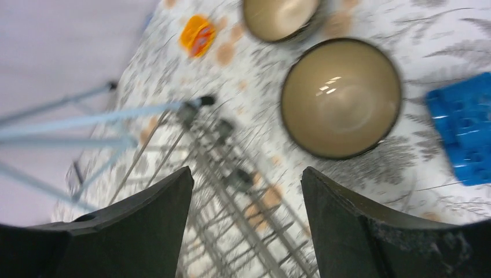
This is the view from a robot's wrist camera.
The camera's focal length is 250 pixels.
[request] Does shifting the brown bowl seen at <341, 101> leftward increase its distance from the gripper?
[reply] No
[request] Will the fingertips go beyond the blue toy block seen at <459, 101> if the gripper is pushed forward 13 cm?
[reply] Yes
[request] Along the horizontal axis of the image, is the brown bowl seen at <341, 101> left or right of the blue toy block seen at <459, 101>?
[reply] left
[request] In the direction the gripper is pointing, would moving 30 cm take the fingertips beyond the brown bowl seen at <341, 101>?
[reply] Yes
